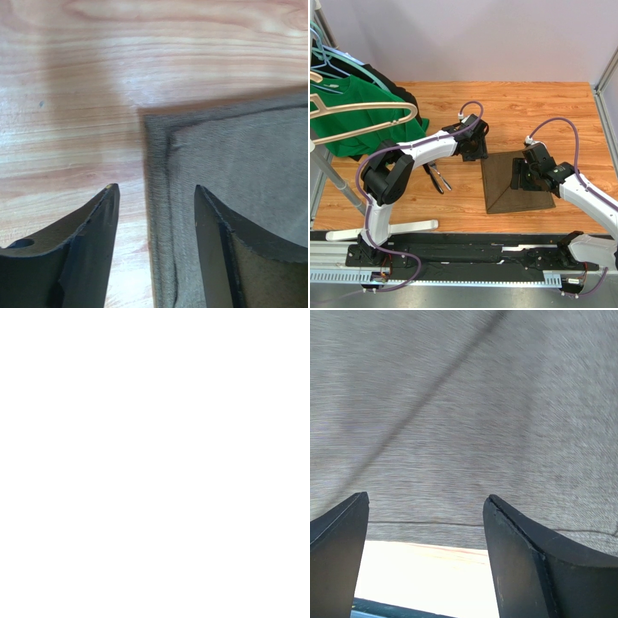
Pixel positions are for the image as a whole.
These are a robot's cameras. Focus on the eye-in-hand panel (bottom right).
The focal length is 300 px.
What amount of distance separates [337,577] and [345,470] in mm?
137

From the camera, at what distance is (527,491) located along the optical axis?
0.696ft

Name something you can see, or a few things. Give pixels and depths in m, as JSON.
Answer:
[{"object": "cloth", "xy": [466, 419], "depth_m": 0.199}]

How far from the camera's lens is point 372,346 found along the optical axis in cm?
18.8

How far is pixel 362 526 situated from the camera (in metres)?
0.132

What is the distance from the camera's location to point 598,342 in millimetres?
178

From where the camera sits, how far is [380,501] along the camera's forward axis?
226 mm

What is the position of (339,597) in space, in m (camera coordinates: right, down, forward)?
(-0.043, 0.046, 0.098)

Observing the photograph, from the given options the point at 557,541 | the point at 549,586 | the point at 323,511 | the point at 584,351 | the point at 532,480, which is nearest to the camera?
the point at 549,586

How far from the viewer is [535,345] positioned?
0.181 metres

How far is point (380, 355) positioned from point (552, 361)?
0.105 m

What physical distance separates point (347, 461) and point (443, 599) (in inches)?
5.52

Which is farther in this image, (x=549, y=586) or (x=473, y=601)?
(x=473, y=601)

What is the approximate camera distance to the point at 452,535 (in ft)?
0.755

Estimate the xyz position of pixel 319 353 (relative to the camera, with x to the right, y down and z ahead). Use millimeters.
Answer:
(-97, -75, 192)

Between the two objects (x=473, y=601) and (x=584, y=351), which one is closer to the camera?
(x=584, y=351)

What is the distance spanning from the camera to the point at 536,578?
0.078 metres

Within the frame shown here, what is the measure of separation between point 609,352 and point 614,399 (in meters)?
0.027
